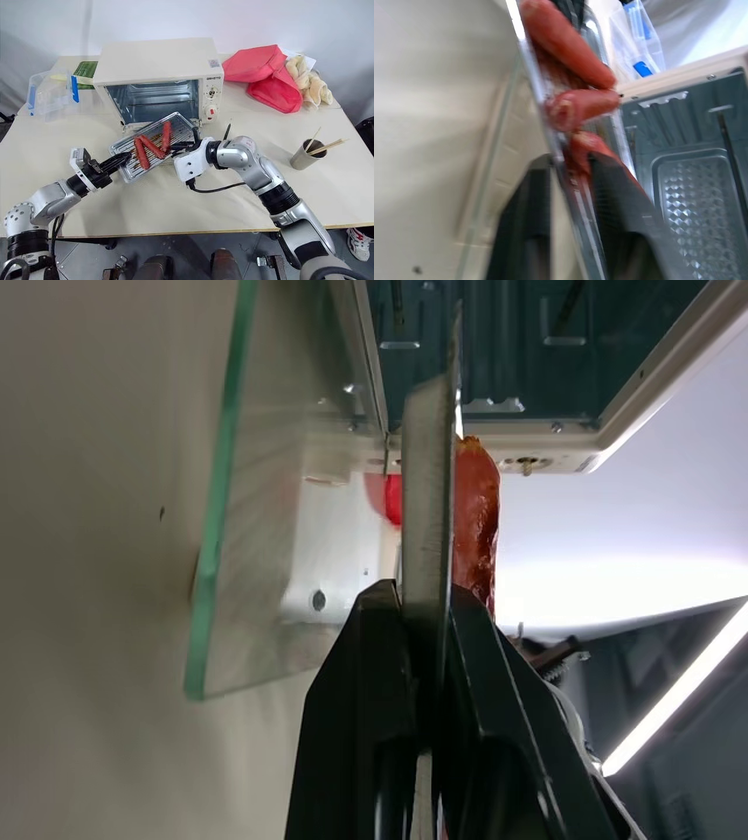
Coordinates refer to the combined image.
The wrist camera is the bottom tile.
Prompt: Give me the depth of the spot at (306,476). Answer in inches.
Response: 8 inches or so.

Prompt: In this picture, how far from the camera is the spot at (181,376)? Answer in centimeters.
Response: Approximately 13 centimeters.

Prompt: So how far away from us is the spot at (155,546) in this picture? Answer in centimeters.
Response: Approximately 12 centimeters.

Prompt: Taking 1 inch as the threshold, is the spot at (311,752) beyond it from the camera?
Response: yes

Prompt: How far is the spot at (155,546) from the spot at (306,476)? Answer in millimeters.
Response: Roughly 99 millimeters in a straight line.

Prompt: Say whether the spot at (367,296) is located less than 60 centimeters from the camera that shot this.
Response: yes

